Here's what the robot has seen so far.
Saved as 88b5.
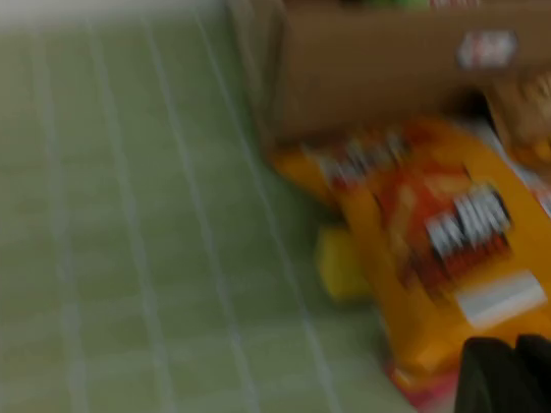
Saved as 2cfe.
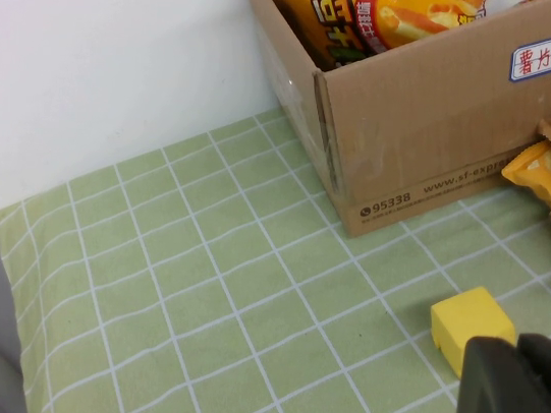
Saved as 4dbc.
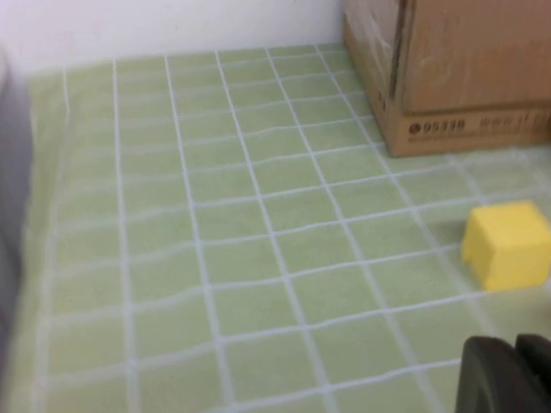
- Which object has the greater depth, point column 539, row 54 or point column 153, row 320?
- point column 539, row 54
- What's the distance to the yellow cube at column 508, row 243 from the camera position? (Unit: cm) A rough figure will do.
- 35 centimeters
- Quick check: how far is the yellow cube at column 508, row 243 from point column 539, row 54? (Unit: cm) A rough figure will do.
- 16 centimeters
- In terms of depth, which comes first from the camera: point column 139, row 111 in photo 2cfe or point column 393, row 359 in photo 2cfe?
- point column 393, row 359 in photo 2cfe
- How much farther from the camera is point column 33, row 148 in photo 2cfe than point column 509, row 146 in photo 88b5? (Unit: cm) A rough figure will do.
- 18 centimeters
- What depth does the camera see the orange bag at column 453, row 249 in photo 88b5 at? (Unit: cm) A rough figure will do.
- 32 centimeters
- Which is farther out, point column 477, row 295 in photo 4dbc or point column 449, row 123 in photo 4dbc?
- point column 449, row 123 in photo 4dbc
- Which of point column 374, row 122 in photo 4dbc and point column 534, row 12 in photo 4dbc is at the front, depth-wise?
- point column 534, row 12 in photo 4dbc
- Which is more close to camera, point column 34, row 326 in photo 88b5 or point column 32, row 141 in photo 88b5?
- point column 34, row 326 in photo 88b5
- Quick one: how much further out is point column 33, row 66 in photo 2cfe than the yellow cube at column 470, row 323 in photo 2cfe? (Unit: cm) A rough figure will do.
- 20 centimeters
